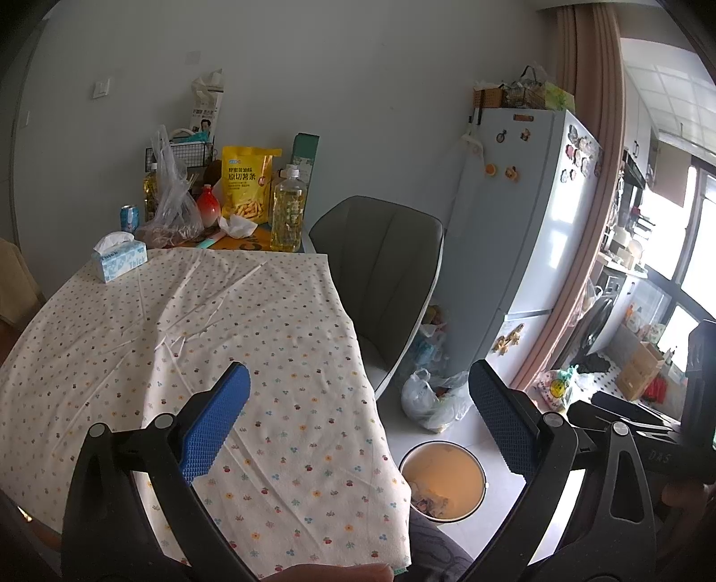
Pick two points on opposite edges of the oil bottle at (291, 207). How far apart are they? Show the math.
Real size ~ 8.4 cm
Opposite edges: (273, 206), (304, 209)
Apparent size = sqrt((304 - 273)**2 + (209 - 206)**2) = 31 px
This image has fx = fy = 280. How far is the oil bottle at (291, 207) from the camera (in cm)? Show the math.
Depth = focal length * real size / apparent size = 280 * 8.4 / 31 = 75.9 cm
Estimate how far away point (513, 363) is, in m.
1.23
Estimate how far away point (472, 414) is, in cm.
122.1
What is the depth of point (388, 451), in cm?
29.1
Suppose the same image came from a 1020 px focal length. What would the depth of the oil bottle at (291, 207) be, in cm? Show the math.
Depth = focal length * real size / apparent size = 1020 * 8.4 / 31 = 276.4 cm
